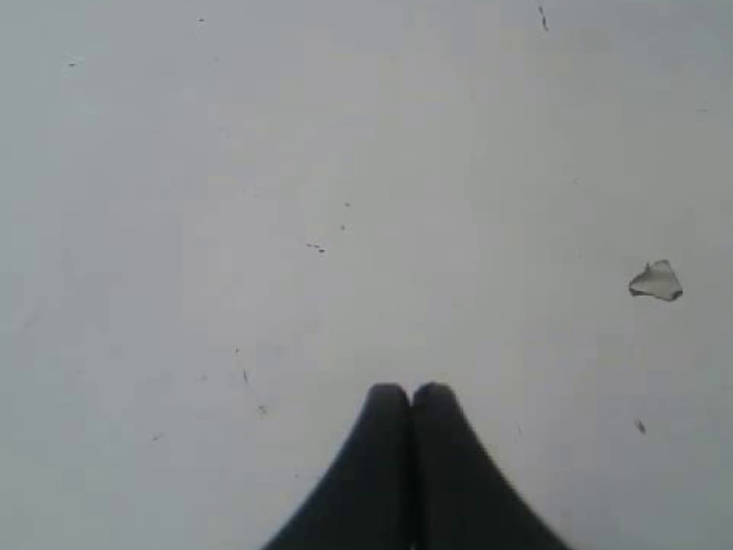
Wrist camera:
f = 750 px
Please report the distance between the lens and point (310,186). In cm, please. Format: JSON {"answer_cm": 35.6}
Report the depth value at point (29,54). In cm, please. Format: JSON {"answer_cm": 45.0}
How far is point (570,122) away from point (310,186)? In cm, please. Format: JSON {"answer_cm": 14.0}
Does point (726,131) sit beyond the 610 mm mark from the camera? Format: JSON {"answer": false}
